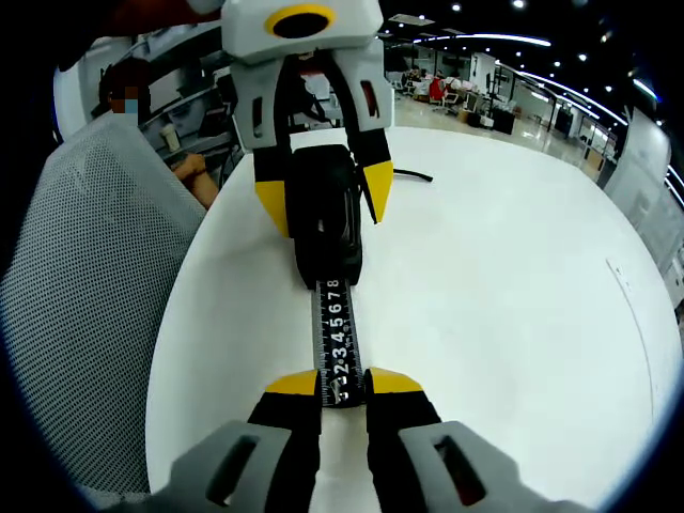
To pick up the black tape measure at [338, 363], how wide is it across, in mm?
About 24 millimetres across.
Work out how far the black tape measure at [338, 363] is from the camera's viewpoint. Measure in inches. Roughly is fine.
It's 5 inches away.
